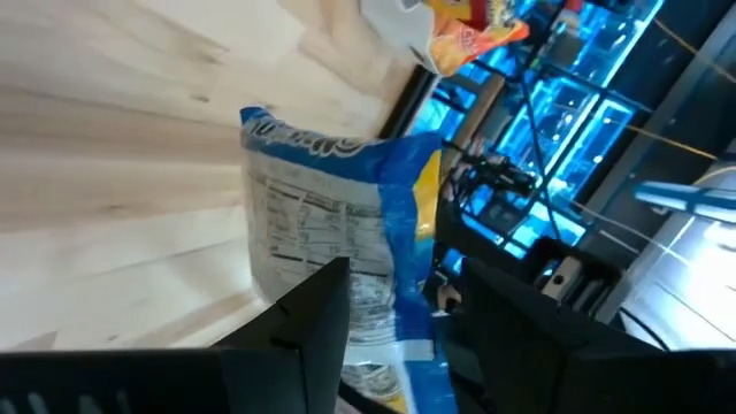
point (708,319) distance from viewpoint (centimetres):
260.1
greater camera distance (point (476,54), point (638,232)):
point (638,232)
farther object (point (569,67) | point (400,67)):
point (569,67)
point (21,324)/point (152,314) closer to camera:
point (21,324)
